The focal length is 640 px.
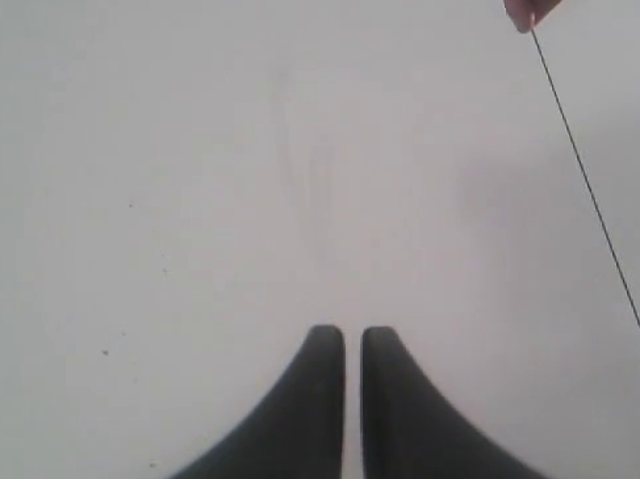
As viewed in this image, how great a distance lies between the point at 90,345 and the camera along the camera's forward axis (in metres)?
0.74

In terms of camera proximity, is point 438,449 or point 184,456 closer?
point 438,449

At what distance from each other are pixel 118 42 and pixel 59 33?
7.8 cm

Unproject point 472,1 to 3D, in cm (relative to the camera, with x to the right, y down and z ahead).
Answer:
(21.5, -33.5, 89.5)

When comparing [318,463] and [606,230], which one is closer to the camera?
[318,463]

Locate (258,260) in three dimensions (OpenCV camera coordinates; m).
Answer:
(-0.073, 0.025, 0.775)

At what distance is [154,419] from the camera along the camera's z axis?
28.21 inches

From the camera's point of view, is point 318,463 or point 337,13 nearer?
point 318,463

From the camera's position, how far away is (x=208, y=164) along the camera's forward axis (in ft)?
2.67

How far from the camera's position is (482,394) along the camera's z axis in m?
0.74

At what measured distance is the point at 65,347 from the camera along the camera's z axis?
738mm

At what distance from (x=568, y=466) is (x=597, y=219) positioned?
0.30 meters

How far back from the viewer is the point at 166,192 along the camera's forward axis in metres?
0.80

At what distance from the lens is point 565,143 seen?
0.84 meters

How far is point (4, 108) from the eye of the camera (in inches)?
32.95

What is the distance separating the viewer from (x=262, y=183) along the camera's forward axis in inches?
31.81

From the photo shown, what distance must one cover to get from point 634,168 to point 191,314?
589 mm

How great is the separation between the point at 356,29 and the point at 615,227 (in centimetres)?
43.2

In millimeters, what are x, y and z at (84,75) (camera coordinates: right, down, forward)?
(-304, -213, 858)

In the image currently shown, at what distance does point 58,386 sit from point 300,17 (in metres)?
0.55

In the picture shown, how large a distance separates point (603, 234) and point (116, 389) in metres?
0.61
